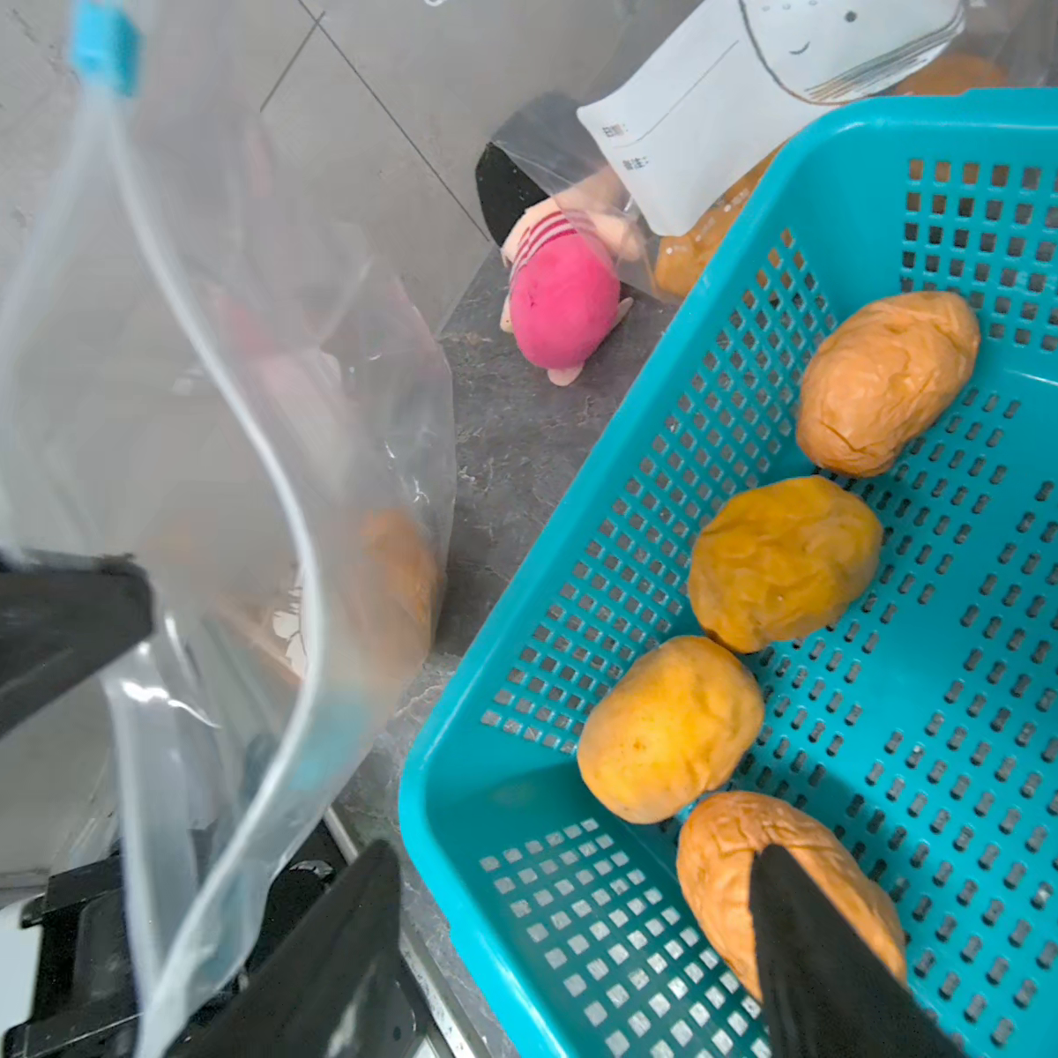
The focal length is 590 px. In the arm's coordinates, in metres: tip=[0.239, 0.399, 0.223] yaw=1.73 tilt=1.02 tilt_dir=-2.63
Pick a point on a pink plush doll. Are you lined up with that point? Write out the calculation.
Pink plush doll: pixel (562, 302)
Where the gripper would land if lowered vertically: (819, 857)
Gap right in the image ~ -0.098 m
Gap up in the image ~ 0.295 m
Image right, in the arm's axes = (cos(yaw), sin(yaw)) = (cos(1.73), sin(1.73)) = (-0.159, 0.987)
Image up, in the arm's axes = (-sin(yaw), cos(yaw)) = (-0.987, -0.159)
Move = gap right * image right + gap up * image up = -0.098 * (-0.159, 0.987) + 0.295 * (-0.987, -0.159) = (-0.276, -0.144) m
Target = tip + move = (0.239, 0.399) + (-0.276, -0.144) = (-0.037, 0.255) m
Length of the move = sqrt((-0.276)**2 + (-0.144)**2) = 0.311 m
Lined up (within 0.02 m)? 0.311 >= 0.02, so no
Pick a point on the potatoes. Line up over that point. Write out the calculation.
Potatoes: pixel (783, 561)
Where the gripper would land if lowered vertically: (819, 857)
Gap right in the image ~ 0.013 m (as if seen from straight overhead; perspective puts the point's pixel left of the landing spot)
Gap up in the image ~ 0.104 m
Image right, in the arm's axes = (cos(yaw), sin(yaw)) = (cos(1.73), sin(1.73)) = (-0.159, 0.987)
Image up, in the arm's axes = (-sin(yaw), cos(yaw)) = (-0.987, -0.159)
Move = gap right * image right + gap up * image up = 0.013 * (-0.159, 0.987) + 0.104 * (-0.987, -0.159) = (-0.105, -0.004) m
Target = tip + move = (0.239, 0.399) + (-0.105, -0.004) = (0.134, 0.395) m
Length of the move = sqrt((-0.105)**2 + (-0.004)**2) = 0.105 m
Lined up before the move (within 0.02 m)? 0.105 >= 0.02, so no
